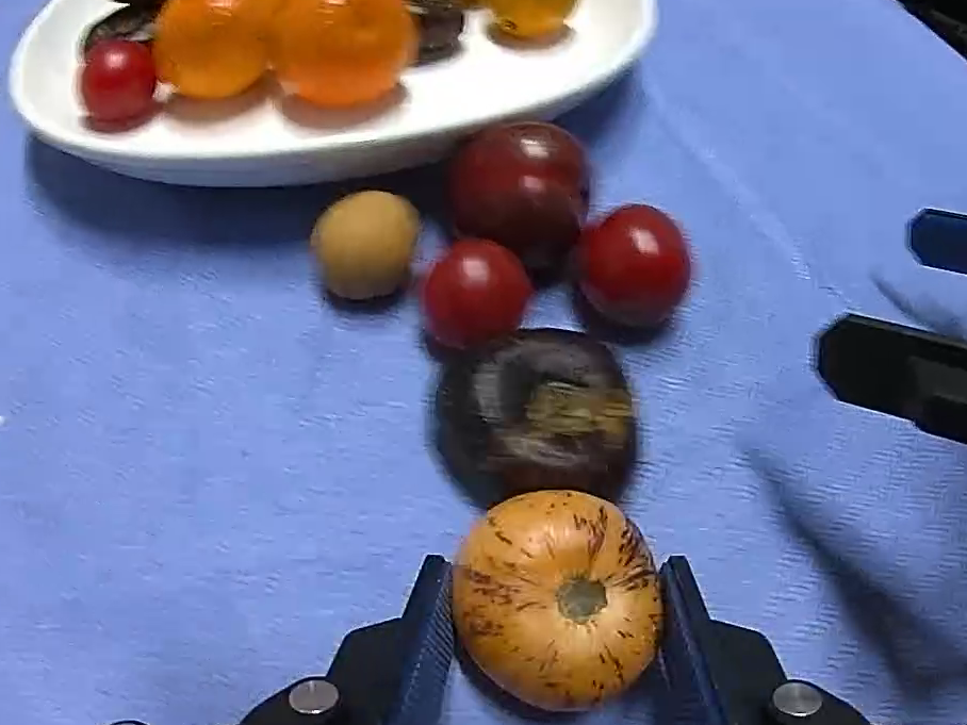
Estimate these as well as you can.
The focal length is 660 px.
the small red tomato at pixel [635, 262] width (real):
29 millimeters
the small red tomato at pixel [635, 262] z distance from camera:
156 millimeters
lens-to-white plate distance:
150 millimeters
